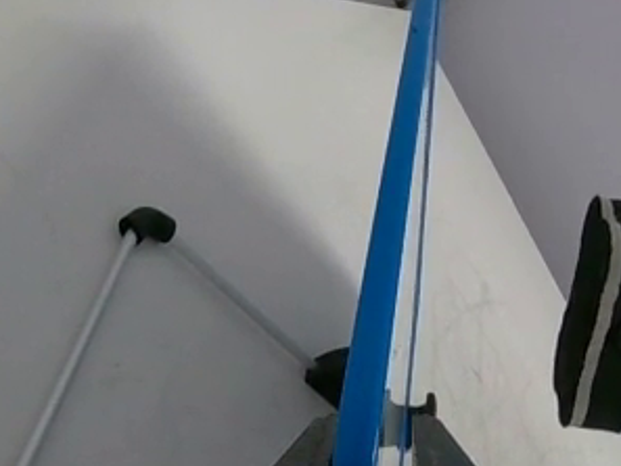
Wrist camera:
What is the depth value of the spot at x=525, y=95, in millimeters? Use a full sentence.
The camera is separated from the spot at x=525, y=95 by 822 mm.
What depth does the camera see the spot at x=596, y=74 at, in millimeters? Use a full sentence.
The z-distance from the camera to the spot at x=596, y=74 is 789 mm.
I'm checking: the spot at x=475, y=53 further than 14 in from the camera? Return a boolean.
True
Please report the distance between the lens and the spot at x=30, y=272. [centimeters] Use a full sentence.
In camera coordinates, the spot at x=30, y=272 has a depth of 28.3 cm.
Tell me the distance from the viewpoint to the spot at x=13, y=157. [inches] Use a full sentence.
Seen from the camera, the spot at x=13, y=157 lies at a depth of 12.0 in.
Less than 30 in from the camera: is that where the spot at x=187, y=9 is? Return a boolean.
True
